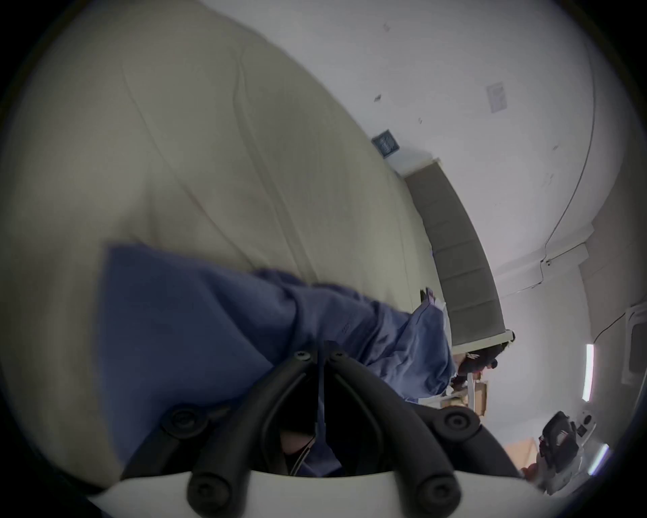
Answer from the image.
How far is the spot at pixel <434, 137> from me, looking through this camera? A rough figure will do.

98 cm

Let me know the depth of the spot at pixel <417, 201>. A rough figure will do.

106 cm

From the camera's point of view, which is nearer: the spot at pixel <438, 273> or the spot at pixel <414, 196>?

the spot at pixel <438, 273>

i need the depth for the spot at pixel <431, 156>
A rough figure will do.

112 cm

